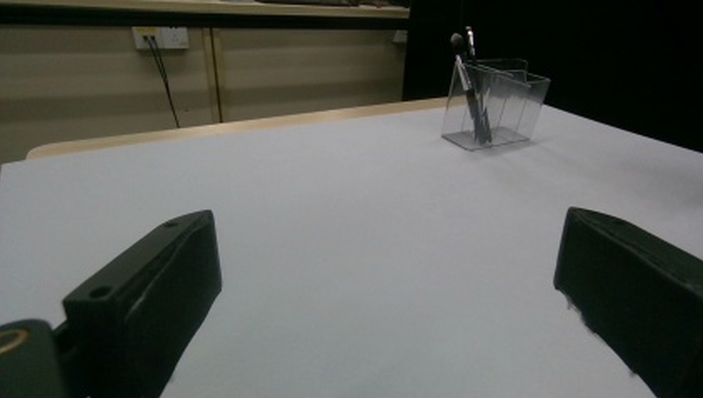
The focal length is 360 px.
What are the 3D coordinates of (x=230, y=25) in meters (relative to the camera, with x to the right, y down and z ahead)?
(-0.346, -0.496, 1.031)

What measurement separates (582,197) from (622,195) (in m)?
0.05

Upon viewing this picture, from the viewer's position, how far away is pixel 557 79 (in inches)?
37.01

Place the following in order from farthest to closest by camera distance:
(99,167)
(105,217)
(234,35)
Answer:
(234,35), (99,167), (105,217)

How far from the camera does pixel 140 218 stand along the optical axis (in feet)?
0.95

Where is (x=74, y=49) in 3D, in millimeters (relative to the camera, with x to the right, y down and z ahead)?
(-883, -477, 1144)

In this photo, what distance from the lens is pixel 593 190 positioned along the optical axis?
394 millimetres

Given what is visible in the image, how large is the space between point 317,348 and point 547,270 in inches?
7.31

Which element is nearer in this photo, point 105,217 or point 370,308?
point 370,308

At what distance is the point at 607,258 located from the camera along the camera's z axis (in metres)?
0.08

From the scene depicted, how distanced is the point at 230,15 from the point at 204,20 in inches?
3.00

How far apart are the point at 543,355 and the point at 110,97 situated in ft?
4.88

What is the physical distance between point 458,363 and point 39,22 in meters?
1.10

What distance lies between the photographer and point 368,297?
0.24 m

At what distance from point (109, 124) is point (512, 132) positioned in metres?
1.37

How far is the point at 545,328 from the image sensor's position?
0.739 feet

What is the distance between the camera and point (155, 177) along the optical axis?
348 mm

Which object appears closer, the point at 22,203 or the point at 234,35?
the point at 22,203

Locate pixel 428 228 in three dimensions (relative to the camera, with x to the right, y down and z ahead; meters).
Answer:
(0.066, 0.026, 0.309)

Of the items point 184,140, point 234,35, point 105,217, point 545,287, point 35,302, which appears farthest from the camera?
point 234,35

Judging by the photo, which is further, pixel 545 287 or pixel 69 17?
pixel 69 17

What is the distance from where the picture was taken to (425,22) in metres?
1.35

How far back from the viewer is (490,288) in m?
0.25
